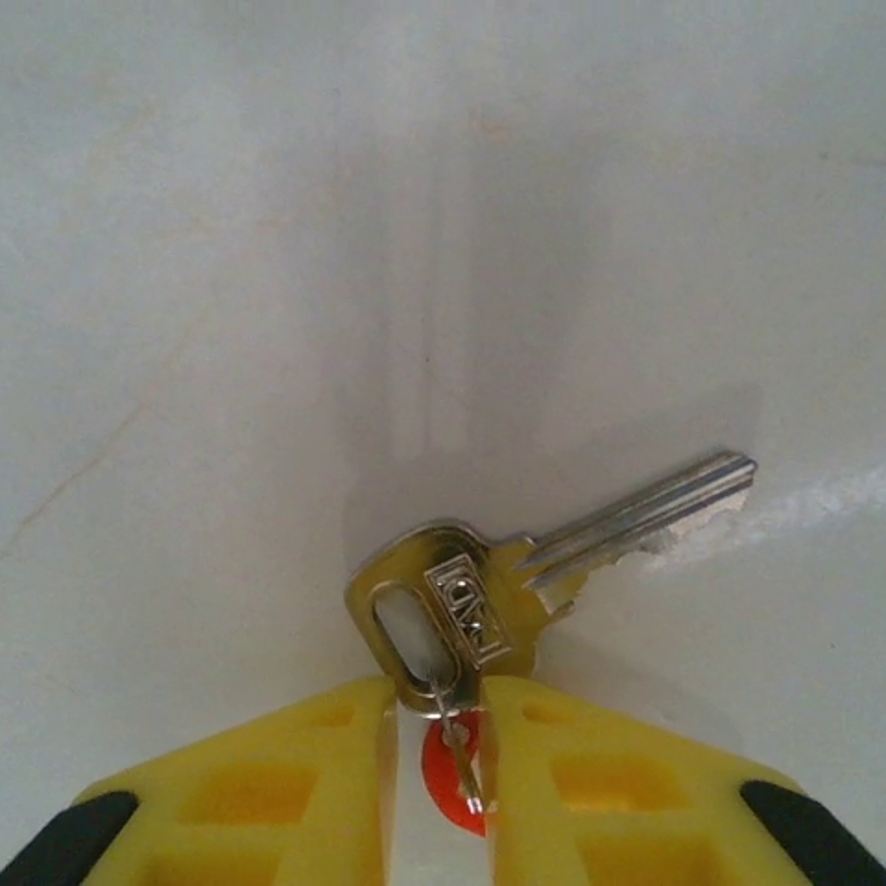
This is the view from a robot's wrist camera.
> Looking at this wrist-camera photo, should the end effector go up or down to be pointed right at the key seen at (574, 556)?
up
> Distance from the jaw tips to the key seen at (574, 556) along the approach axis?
approximately 0.7 centimeters
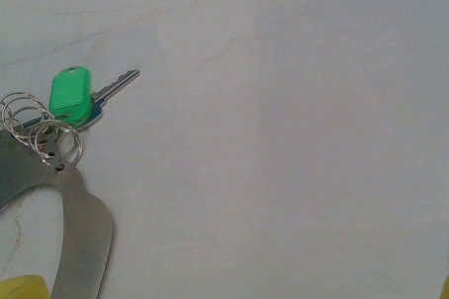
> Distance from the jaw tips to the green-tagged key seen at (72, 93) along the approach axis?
approximately 13.5 centimeters
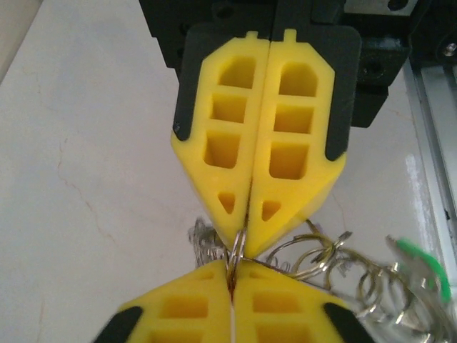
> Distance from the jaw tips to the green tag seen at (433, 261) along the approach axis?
approximately 11.2 centimeters
